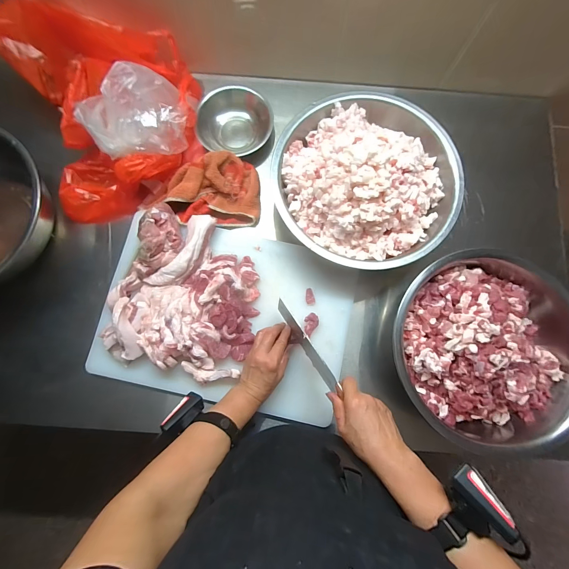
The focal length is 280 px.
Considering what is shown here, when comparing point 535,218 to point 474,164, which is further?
point 474,164

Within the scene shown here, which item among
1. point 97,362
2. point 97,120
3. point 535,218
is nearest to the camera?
point 97,120

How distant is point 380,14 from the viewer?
72.2 cm

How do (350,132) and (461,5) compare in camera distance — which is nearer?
(350,132)

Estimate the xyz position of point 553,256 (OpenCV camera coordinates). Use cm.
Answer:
(58.3, -6.1, 60.7)

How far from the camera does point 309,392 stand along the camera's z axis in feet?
1.706

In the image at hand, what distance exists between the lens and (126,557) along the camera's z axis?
249mm

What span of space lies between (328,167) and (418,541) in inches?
19.12

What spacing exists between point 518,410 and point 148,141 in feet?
2.718

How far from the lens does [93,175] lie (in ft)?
1.828

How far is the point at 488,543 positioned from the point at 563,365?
0.384 m

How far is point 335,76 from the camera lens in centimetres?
81.9

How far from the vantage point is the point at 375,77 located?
2.674 feet

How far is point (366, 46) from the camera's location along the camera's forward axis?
773 millimetres

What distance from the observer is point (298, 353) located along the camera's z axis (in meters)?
0.541

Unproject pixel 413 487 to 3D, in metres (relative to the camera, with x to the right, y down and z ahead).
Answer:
(0.153, 0.241, 0.333)

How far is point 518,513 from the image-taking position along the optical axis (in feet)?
3.991

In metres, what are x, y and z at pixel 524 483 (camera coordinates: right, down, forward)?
(1.063, 0.880, 1.242)

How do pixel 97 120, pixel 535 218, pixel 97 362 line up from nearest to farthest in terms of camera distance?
pixel 97 120
pixel 97 362
pixel 535 218

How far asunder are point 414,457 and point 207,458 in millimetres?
267

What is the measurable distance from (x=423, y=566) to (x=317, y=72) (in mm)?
1018

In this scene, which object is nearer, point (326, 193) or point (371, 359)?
point (326, 193)

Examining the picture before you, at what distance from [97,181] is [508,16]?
95.1 cm
